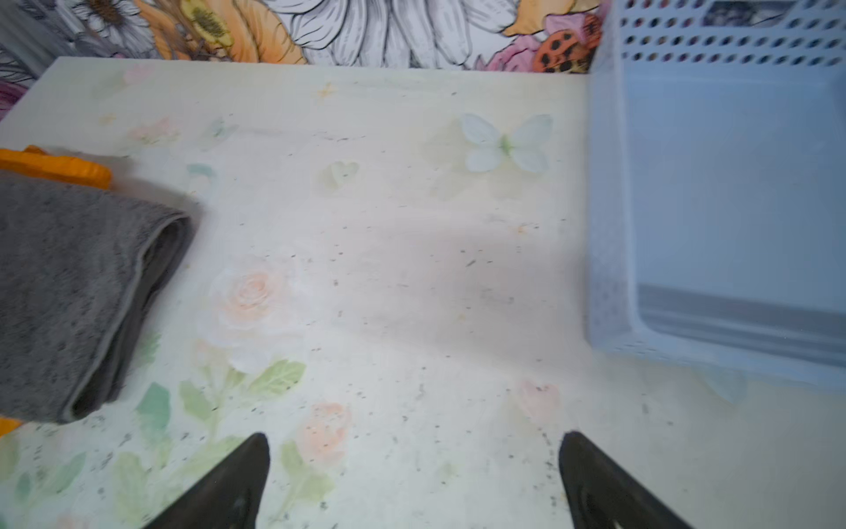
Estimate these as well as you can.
Prompt: Distance from the jaw tips to the pale blue perforated basket @ <718, 103> along the approach axis? Give it in centimetres. Just the number.
Response: 29.3

Prompt: Side offset from my fingertips to the pale blue perforated basket @ <718, 103>? Give it in centimetres. Just the number. Positive means right.
Response: +32.4

Prompt: Along the gripper's forward direction, how far do the fingertips have left to the towel @ <92, 247>? Give it in centimetres. Just the number.
Response: 21.7

Prompt: Please report the left/right offset of the towel @ <92, 247> from the gripper. Give it in centimetres. Just the number. Count right as positive.
Response: -31.4

